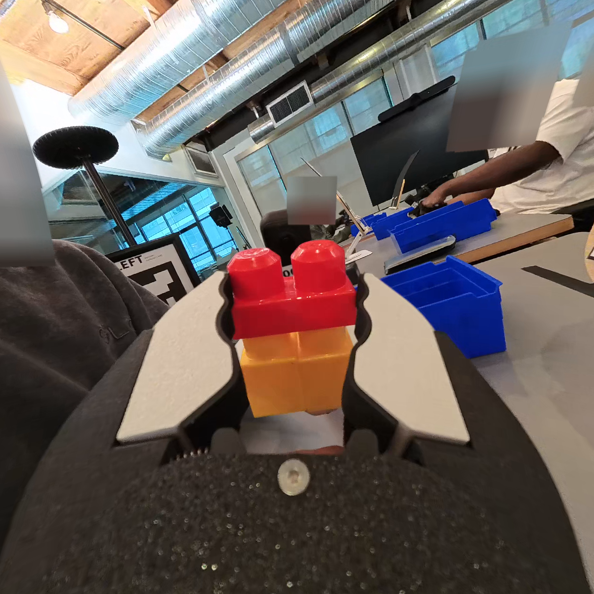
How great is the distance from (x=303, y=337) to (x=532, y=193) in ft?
4.323

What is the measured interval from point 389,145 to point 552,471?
4.068 m

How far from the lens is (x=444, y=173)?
3.465m

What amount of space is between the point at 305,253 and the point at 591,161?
4.411 feet

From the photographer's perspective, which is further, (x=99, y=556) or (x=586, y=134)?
(x=586, y=134)

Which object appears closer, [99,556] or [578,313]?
[99,556]

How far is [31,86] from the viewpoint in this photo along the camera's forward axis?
2.406 meters

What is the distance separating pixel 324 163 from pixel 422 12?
222.0 centimetres

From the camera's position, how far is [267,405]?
149 mm

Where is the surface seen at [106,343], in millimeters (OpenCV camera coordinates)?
(-266, 65, 367)

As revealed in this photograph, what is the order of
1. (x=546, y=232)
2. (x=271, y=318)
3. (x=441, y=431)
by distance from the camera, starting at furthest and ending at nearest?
(x=546, y=232) → (x=271, y=318) → (x=441, y=431)

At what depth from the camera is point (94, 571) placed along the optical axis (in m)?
0.039

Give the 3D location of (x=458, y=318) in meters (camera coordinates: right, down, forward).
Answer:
(0.216, 0.028, 0.353)

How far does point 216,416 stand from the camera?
0.222 feet

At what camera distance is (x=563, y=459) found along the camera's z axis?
223mm

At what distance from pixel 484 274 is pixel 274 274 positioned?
37.2cm

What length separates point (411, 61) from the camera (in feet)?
12.821

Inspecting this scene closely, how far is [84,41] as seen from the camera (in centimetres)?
250.5

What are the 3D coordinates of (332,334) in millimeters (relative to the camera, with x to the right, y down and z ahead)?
(18, 19, 138)

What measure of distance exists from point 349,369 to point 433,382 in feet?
0.074

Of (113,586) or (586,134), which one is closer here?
(113,586)

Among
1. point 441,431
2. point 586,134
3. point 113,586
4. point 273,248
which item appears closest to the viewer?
point 113,586

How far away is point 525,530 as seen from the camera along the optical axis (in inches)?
1.83
